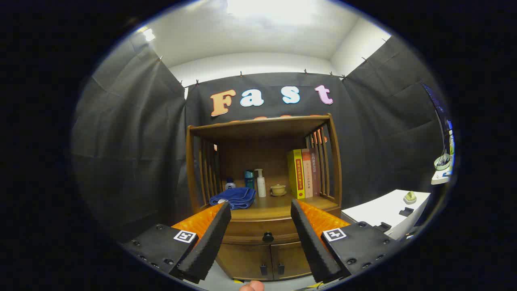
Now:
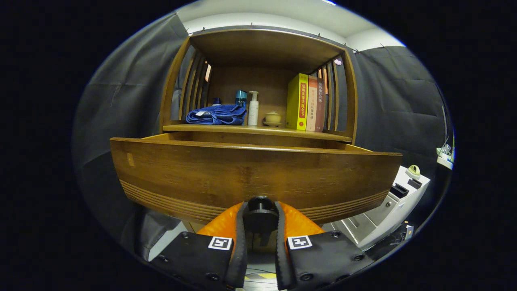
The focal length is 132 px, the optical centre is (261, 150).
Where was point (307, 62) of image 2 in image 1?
[298, 132]
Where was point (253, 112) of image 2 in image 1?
[261, 188]
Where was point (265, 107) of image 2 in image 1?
[270, 180]
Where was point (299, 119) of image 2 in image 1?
[299, 191]
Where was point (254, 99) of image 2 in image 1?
[260, 176]
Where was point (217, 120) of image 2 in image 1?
[235, 206]
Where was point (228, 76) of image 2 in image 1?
[234, 153]
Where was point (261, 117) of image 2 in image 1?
[269, 189]
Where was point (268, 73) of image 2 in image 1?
[267, 146]
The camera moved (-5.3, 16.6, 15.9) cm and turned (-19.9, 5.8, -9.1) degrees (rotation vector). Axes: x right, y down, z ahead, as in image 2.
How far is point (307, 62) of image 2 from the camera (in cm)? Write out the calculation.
In image 1: (298, 132)
Lens distortion: too large to triangulate
Depth ≈ 46.3 cm
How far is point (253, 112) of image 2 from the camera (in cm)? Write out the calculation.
In image 1: (261, 188)
Lens distortion: too large to triangulate
Depth ≈ 57.5 cm
